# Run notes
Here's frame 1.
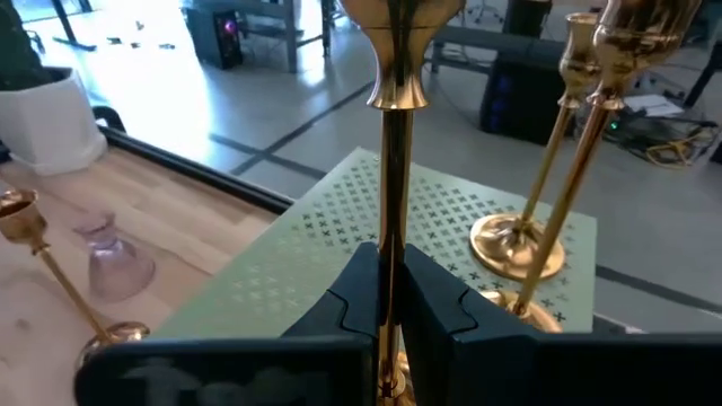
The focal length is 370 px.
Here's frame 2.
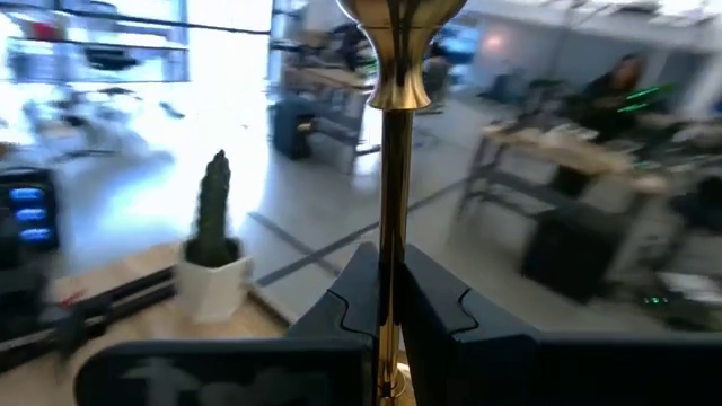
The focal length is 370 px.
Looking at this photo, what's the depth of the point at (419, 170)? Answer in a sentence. The point at (419, 170) sits about 4.06 metres away.
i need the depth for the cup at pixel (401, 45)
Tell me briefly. 0.07 metres or so.
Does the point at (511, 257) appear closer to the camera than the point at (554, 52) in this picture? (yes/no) Yes
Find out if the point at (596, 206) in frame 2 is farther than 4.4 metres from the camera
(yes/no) No
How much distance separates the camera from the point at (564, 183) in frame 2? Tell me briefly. Close to 2.88 metres.
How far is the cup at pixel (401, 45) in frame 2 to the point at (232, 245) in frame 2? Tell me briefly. Roughly 0.74 metres.
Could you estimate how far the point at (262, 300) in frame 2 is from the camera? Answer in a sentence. It's 0.80 metres away.
